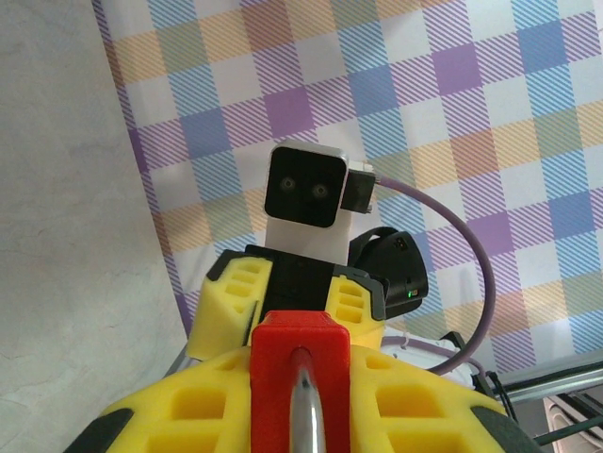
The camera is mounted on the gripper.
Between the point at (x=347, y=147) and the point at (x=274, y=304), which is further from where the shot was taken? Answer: the point at (x=347, y=147)
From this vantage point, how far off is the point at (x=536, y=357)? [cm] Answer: 81.5 centimetres
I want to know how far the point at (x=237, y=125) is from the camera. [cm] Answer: 75.1 centimetres
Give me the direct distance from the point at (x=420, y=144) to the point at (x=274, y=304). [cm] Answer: 65.7 centimetres
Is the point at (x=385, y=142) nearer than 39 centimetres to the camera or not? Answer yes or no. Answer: no
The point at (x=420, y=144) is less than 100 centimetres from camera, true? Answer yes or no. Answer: yes
